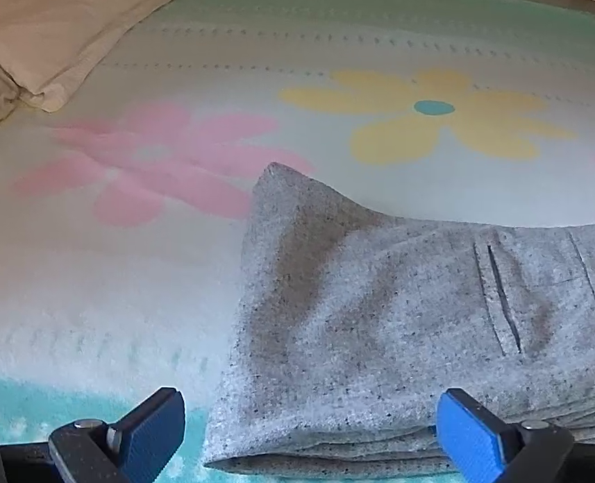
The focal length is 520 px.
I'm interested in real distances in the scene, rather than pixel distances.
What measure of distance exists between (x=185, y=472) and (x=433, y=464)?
0.456 ft

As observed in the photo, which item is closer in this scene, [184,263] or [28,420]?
[28,420]

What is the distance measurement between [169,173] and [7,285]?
0.195 metres

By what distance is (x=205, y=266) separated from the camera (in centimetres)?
39.9

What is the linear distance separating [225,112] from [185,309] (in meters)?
0.314

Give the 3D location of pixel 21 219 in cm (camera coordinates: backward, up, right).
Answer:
(-45.8, 2.6, -26.8)

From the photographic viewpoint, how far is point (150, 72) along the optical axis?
69.9cm

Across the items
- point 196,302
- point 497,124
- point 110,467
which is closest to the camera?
point 110,467

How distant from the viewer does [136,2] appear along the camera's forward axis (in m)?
0.876

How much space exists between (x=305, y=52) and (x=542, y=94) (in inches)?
13.82

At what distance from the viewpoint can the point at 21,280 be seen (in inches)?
15.36

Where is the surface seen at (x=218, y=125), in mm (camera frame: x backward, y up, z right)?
(-580, 132, -90)

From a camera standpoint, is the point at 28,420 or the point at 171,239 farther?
the point at 171,239

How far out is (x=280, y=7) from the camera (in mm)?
898

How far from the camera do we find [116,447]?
96 millimetres

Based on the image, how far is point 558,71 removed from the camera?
746 millimetres

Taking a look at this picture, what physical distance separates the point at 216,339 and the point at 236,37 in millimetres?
603

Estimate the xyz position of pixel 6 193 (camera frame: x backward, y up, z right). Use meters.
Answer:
(-0.492, 0.057, -0.308)

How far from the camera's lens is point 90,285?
15.00 inches

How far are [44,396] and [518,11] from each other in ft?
3.607

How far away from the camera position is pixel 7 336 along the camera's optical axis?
1.124 ft

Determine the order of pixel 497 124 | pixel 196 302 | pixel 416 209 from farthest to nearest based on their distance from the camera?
1. pixel 497 124
2. pixel 416 209
3. pixel 196 302

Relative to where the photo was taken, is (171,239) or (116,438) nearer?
(116,438)
